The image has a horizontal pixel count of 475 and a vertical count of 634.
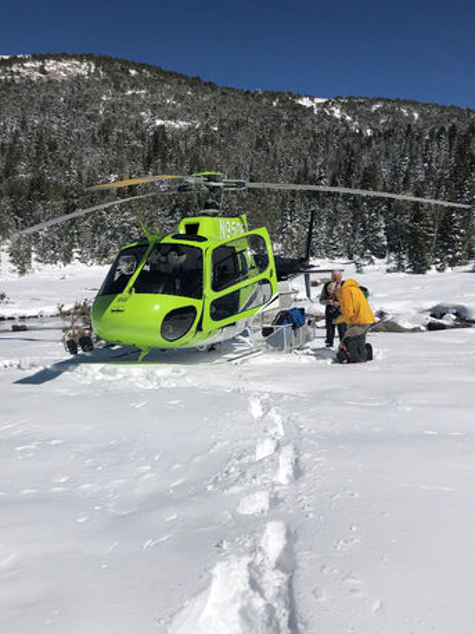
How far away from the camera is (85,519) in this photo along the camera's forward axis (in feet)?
9.22

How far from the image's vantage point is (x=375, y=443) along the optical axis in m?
3.87

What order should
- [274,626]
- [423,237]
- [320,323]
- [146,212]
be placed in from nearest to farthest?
[274,626] < [320,323] < [423,237] < [146,212]

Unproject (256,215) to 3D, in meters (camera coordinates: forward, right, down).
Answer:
(64.88, 2.71, -14.19)

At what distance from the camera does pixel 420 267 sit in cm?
4338

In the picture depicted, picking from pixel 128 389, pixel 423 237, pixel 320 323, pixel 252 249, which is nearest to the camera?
pixel 128 389

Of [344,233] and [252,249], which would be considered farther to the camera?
[344,233]

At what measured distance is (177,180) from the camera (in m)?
7.89

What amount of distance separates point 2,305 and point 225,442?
24831mm

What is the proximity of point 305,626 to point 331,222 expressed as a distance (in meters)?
69.2

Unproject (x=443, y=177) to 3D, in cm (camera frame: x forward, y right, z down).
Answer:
(7997, 3527, -2367)

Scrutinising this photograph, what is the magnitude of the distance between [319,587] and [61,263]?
174 feet

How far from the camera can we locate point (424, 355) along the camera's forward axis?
27.6ft

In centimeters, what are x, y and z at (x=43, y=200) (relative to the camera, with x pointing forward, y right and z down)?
(6473, -2724, -1636)

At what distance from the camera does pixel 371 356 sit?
27.8 feet

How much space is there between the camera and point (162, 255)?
7552 mm

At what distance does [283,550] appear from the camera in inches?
96.7

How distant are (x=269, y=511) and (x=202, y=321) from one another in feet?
16.1

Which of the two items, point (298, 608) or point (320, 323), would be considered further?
point (320, 323)

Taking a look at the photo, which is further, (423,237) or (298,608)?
(423,237)

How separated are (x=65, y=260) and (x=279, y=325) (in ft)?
152

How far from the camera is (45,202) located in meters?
64.4

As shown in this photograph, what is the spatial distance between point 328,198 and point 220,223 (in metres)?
66.4
